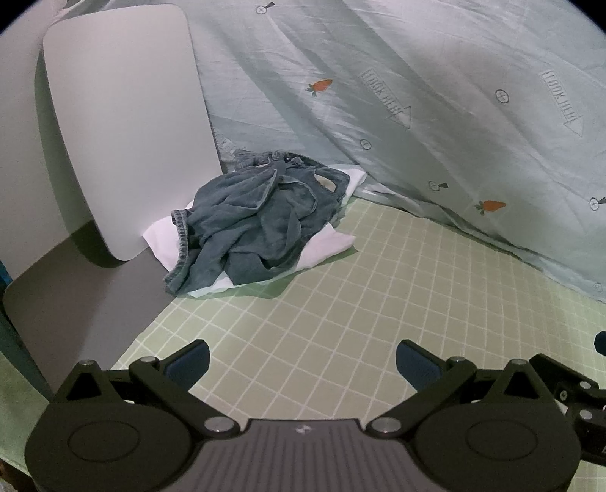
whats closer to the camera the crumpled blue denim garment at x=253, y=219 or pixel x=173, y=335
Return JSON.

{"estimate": "pixel x=173, y=335"}

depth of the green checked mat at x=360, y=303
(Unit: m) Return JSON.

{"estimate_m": 0.448}

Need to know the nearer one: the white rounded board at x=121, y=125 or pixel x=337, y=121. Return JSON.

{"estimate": "white rounded board at x=121, y=125"}

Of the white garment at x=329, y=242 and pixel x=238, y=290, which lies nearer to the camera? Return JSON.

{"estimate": "pixel x=238, y=290"}

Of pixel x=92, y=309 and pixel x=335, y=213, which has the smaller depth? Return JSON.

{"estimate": "pixel x=92, y=309"}

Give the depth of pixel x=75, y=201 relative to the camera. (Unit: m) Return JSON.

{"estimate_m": 0.453}

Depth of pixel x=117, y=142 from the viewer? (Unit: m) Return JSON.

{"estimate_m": 0.461}

